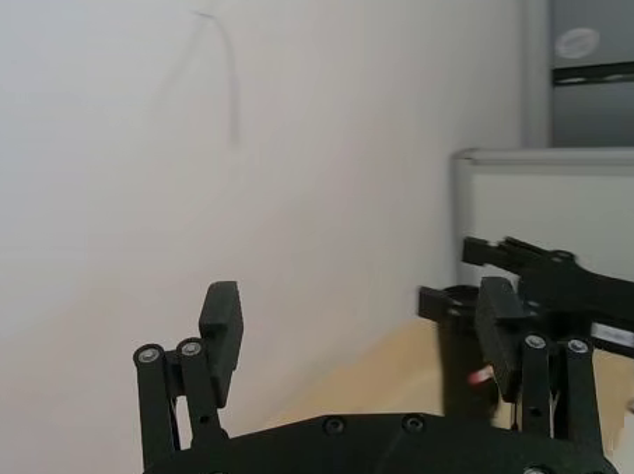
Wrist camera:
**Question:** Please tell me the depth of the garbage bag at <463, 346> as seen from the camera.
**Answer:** Approximately 40.1 centimetres

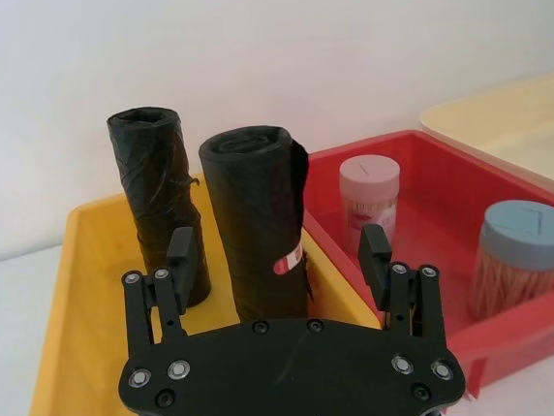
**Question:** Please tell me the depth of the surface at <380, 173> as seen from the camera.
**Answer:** Approximately 33.6 centimetres

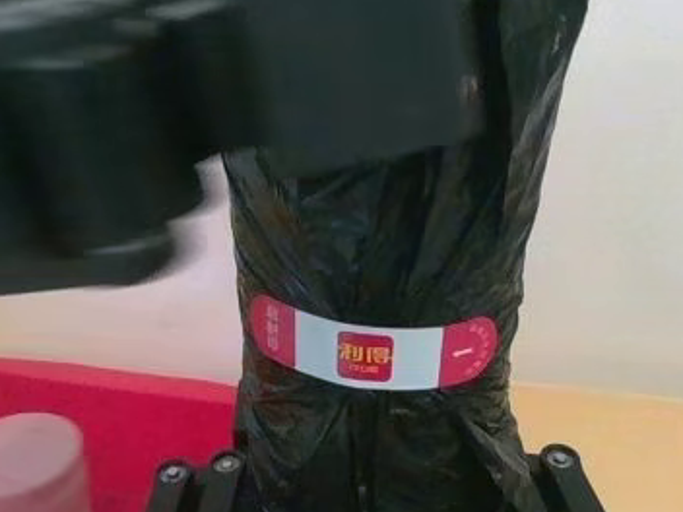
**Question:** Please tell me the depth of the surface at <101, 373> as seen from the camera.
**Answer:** Approximately 37.2 centimetres

